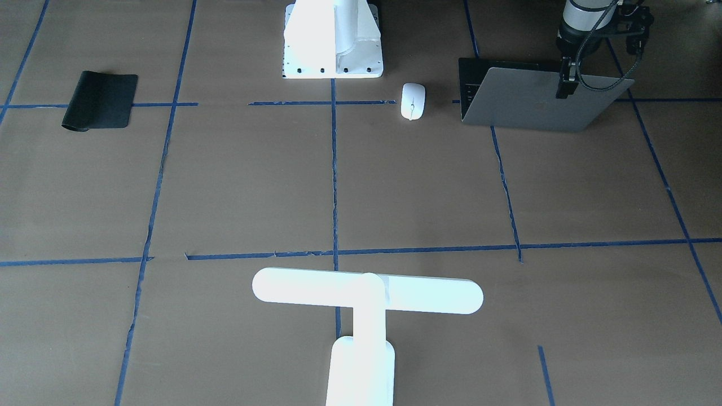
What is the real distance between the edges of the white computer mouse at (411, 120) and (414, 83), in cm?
10.7
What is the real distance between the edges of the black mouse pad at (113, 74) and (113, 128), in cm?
16.1
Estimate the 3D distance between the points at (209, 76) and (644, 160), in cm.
112.2
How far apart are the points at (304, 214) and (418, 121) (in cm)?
37.3
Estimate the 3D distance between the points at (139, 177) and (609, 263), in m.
1.064
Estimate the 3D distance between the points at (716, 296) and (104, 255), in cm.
129.8
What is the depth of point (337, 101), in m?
1.004
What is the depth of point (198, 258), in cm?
81.7
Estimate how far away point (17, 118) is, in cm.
92.7
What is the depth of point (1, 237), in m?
0.815
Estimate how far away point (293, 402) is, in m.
0.719
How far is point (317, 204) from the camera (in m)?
0.879
